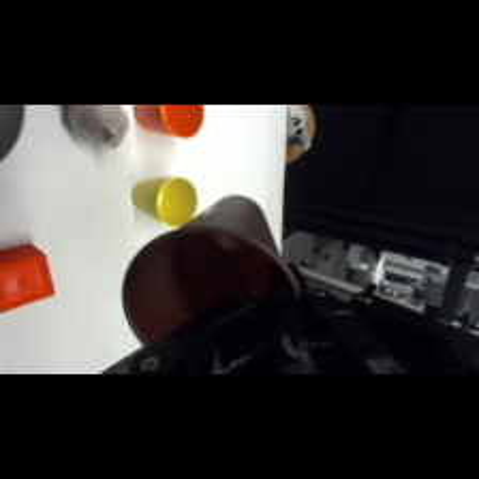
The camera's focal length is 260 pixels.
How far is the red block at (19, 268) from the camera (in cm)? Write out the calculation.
Actual size ~ 6.7 cm
Edges: (14, 248), (28, 302)
Apparent size = sqrt((28 - 14)**2 + (302 - 248)**2) = 56 px
Depth = focal length * actual size / apparent size = 260 * 6.7 / 56 = 31.1 cm
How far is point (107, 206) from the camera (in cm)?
40.3
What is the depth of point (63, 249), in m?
0.368
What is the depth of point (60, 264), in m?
0.371
